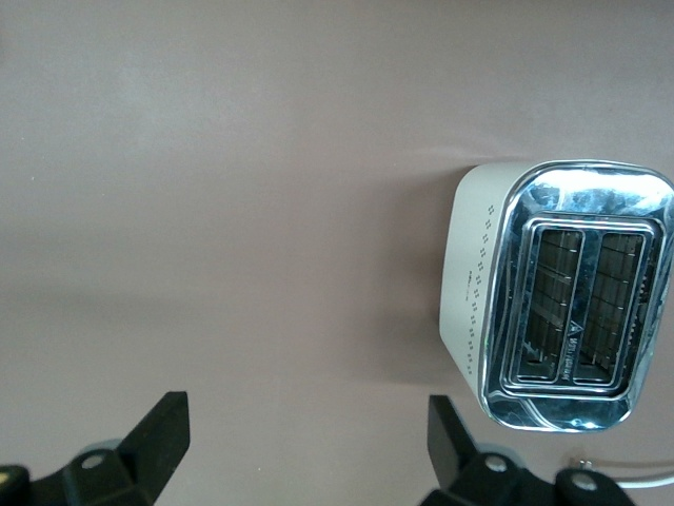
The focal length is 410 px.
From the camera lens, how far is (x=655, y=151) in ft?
1.628

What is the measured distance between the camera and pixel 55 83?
0.480 meters

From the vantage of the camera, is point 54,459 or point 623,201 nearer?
point 623,201

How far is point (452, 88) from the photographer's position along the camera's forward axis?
48.1cm

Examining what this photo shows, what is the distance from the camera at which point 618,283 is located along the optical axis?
361 mm

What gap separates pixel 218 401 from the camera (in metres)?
0.567

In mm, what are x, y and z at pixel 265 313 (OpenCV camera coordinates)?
(-98, 78, 540)

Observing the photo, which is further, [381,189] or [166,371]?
[166,371]

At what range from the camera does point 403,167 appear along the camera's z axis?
0.501 meters

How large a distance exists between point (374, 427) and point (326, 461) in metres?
0.088

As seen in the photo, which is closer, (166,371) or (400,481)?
(166,371)

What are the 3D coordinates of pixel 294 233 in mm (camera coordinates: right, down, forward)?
(-57, -27, 517)

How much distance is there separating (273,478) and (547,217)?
517 millimetres

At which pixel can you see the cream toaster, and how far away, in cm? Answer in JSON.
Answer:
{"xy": [569, 294], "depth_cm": 35.0}

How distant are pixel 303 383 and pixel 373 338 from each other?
0.377ft

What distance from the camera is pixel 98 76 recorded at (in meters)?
0.478

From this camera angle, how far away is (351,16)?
465mm

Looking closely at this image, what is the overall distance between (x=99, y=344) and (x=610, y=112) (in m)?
0.718
